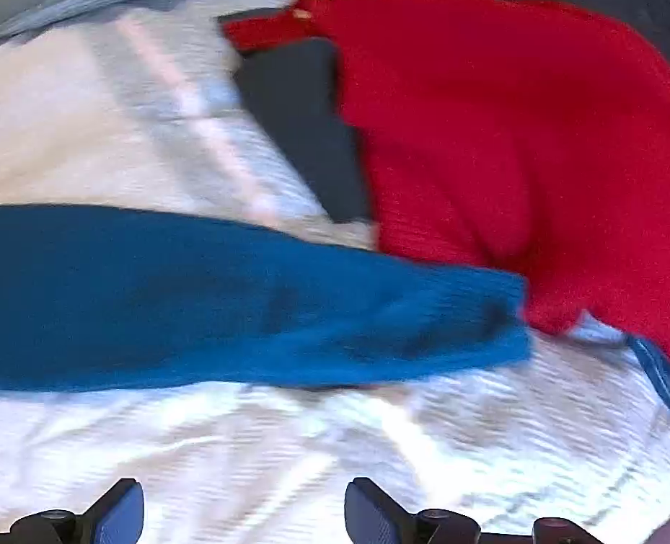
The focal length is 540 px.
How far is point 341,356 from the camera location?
0.336 metres

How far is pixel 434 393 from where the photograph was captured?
1.153 ft

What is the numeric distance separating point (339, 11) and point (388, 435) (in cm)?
39.3

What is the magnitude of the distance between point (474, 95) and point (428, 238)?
0.420 feet

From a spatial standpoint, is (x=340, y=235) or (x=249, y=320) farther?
(x=340, y=235)

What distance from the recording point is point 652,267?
0.355 m

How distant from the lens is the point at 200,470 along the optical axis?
29.1 centimetres

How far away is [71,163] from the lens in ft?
1.361

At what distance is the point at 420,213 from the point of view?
1.360 feet

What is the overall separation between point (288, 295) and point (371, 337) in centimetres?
6.0

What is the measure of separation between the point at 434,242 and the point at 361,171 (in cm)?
8.0

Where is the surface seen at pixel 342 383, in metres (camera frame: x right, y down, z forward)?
(0.006, 0.072, 0.346)

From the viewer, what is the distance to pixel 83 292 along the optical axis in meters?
0.332

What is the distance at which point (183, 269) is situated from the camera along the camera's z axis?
0.352 m

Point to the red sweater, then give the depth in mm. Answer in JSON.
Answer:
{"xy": [529, 150], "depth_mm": 395}

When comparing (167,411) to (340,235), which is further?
(340,235)

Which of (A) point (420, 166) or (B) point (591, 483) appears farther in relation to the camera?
(A) point (420, 166)

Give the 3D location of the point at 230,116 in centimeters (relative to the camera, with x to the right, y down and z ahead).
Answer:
(-9.1, -14.5, 47.5)
